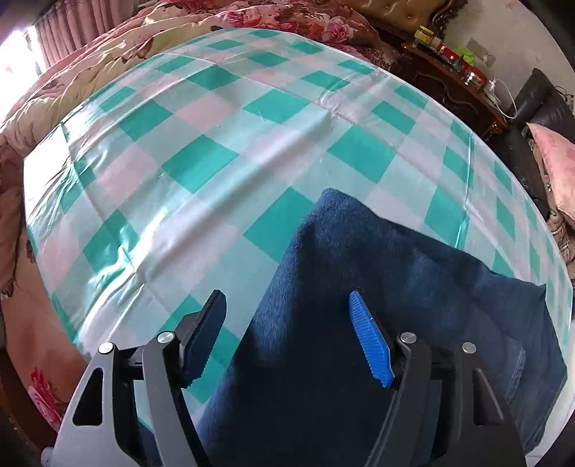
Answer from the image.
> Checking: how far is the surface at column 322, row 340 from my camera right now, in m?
Roughly 0.116 m.
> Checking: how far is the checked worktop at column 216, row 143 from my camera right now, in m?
Roughly 0.187 m.
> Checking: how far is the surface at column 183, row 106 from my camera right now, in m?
Roughly 0.204 m.
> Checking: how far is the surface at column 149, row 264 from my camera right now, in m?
Roughly 0.139 m.
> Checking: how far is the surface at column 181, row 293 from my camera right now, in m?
Roughly 0.135 m.
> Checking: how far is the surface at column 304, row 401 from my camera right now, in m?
Roughly 0.101 m.
